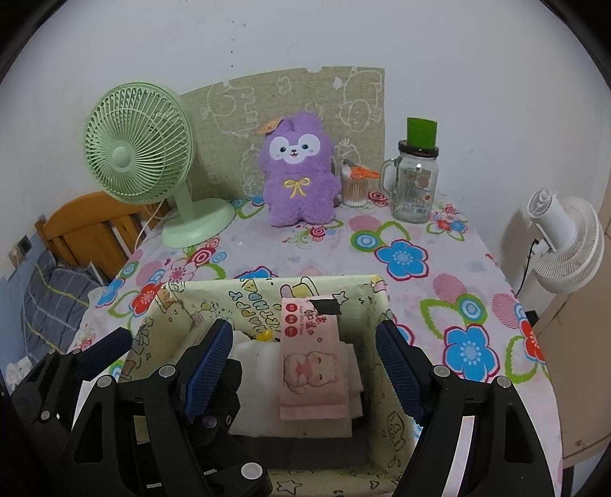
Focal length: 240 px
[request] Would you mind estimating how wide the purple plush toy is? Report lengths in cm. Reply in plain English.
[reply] Around 12.0 cm across.
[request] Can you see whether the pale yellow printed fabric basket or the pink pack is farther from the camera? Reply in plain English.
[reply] Probably the pale yellow printed fabric basket.
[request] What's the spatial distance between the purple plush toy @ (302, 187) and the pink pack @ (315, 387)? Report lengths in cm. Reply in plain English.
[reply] Looks like 32.4 cm.
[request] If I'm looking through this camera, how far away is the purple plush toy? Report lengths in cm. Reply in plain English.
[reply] 38.1 cm from the camera.
